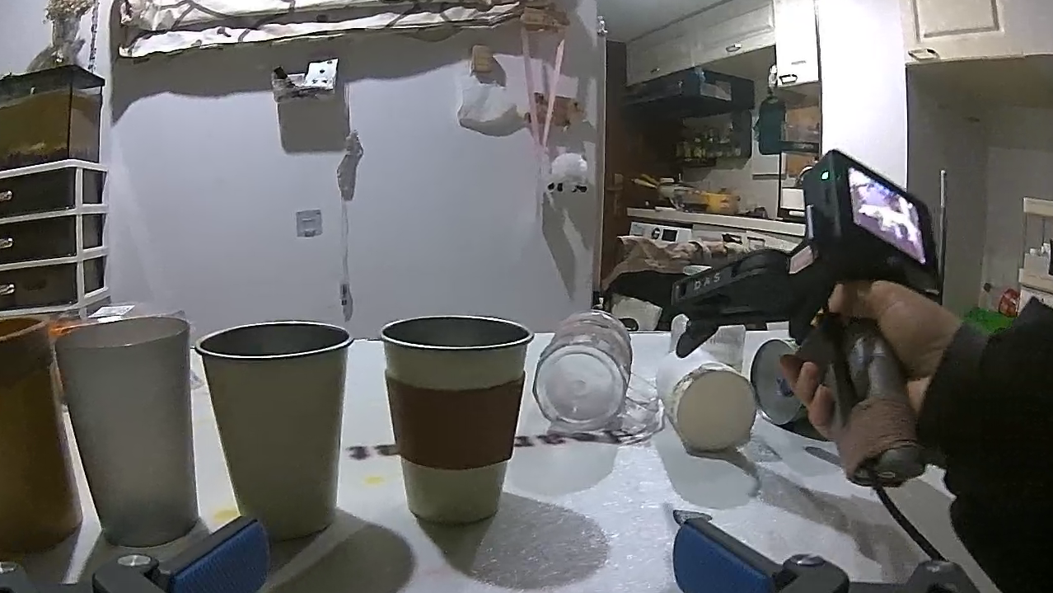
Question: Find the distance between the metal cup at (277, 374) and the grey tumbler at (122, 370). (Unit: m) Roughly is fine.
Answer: Approximately 0.08 m.

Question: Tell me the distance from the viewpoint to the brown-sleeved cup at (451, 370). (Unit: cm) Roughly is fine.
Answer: Approximately 31 cm.

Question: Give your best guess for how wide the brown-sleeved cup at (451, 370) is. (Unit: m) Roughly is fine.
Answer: Approximately 0.07 m.

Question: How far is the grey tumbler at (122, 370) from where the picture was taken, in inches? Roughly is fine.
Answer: Approximately 10 in.

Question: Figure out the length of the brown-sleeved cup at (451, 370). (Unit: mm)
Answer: Approximately 121 mm.

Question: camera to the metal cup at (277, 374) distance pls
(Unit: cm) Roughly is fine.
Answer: Approximately 28 cm.

